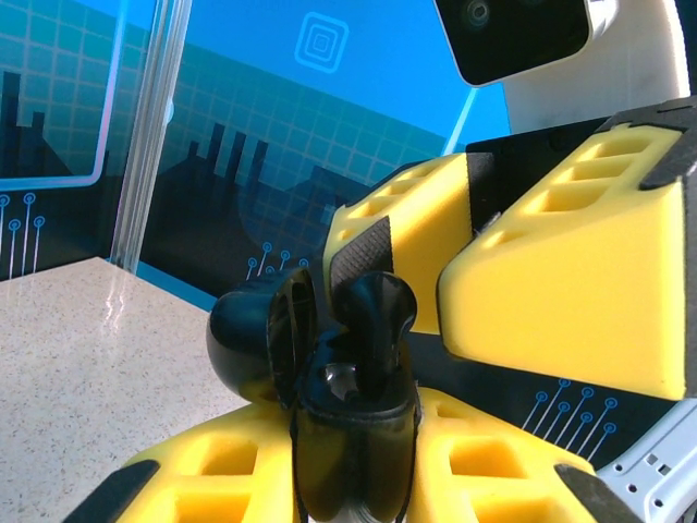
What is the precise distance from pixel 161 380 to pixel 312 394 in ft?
1.79

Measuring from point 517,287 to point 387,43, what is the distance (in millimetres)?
651

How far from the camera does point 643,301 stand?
0.215 feet

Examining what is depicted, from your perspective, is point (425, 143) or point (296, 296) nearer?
point (296, 296)

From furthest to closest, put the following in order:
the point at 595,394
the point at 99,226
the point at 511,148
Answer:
the point at 99,226 → the point at 595,394 → the point at 511,148

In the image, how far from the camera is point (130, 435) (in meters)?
0.46

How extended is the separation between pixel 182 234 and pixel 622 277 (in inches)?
32.33

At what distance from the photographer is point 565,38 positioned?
4.68 inches

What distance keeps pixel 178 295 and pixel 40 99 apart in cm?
36.8

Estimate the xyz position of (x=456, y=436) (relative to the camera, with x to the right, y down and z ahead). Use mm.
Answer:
(18, 30, 71)

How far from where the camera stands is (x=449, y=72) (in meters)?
0.61

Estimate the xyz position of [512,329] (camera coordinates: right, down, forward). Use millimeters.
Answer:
(27, 11, 70)

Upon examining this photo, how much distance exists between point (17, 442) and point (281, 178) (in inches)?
19.40

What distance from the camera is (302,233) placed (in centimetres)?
73.4

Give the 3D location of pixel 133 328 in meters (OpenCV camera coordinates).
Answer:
(-0.318, 0.100, 0.623)

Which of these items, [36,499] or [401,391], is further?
[36,499]

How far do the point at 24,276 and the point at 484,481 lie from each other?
30.94 inches

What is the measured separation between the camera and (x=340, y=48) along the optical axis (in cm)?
64.9

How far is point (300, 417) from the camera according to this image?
73 millimetres

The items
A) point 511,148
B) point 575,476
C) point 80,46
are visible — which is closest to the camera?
point 575,476

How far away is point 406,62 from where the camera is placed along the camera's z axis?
62.8 centimetres

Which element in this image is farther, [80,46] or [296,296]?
[80,46]

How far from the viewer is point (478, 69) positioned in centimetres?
14.0
